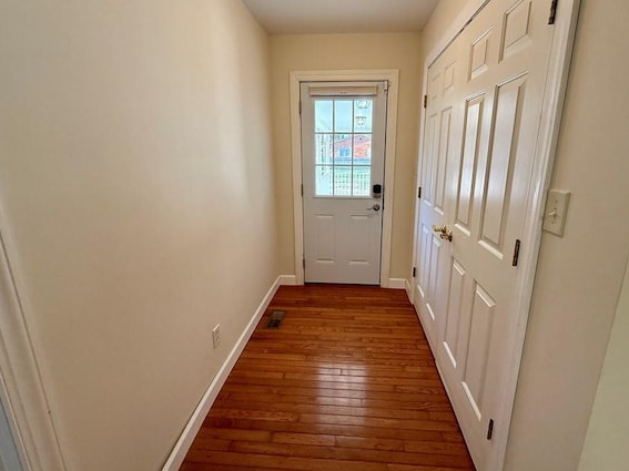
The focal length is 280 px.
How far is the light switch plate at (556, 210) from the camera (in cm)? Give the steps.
Opposite edges: (560, 189), (552, 234)
Real size ≈ 12.6 cm
Size in the image = √((560 − 552)² + (234 − 189)²) = 46 px
Depth = focal length × real size / size in the image = 280 × 12.6 / 46 = 76.7 cm
